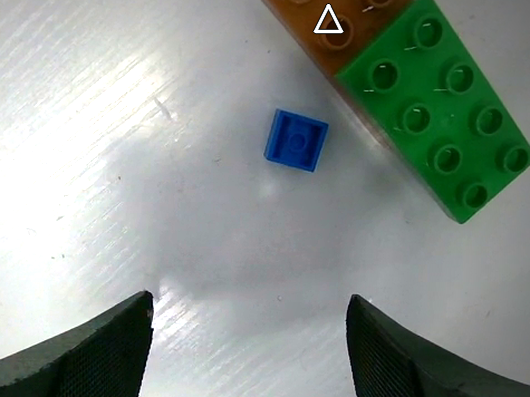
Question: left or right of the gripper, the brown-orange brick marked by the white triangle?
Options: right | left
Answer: right

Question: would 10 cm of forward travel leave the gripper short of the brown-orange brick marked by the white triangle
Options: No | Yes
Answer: No

